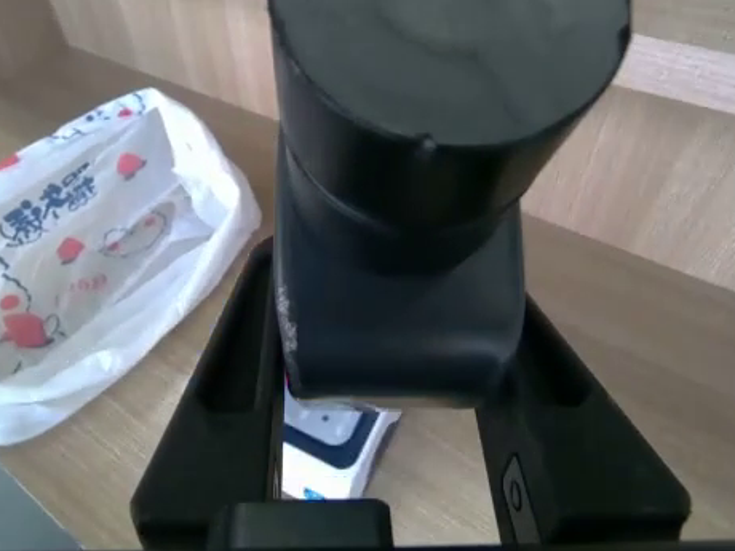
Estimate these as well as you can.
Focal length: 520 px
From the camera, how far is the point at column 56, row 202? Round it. 47cm
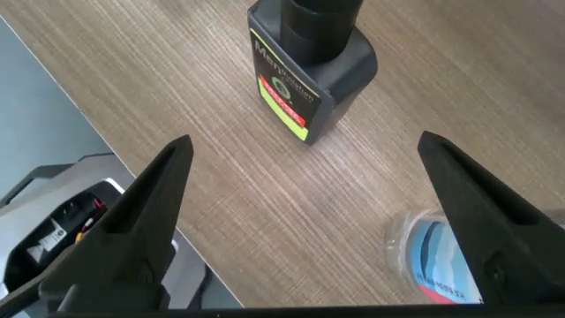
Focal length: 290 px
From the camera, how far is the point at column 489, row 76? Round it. 25cm
